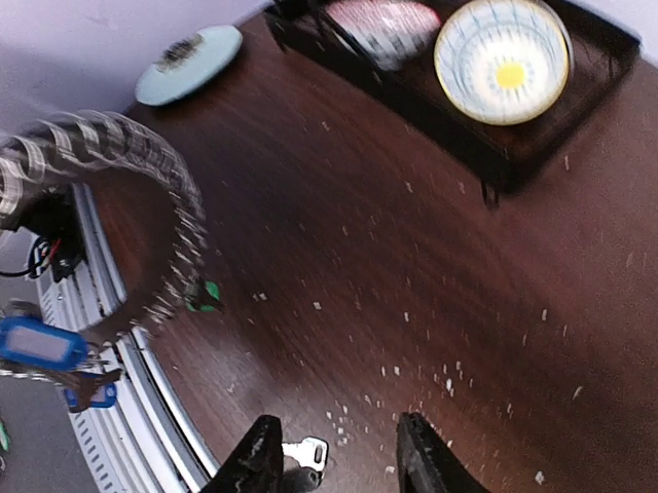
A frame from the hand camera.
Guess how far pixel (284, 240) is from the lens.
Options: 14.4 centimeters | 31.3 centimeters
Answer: 31.3 centimeters
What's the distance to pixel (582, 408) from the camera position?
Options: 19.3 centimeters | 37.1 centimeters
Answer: 19.3 centimeters
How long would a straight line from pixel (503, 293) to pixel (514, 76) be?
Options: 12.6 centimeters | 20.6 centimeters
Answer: 20.6 centimeters
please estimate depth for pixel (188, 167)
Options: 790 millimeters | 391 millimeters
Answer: 391 millimeters
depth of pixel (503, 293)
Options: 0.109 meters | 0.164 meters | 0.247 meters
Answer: 0.247 meters
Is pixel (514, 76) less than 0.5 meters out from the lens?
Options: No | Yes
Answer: Yes
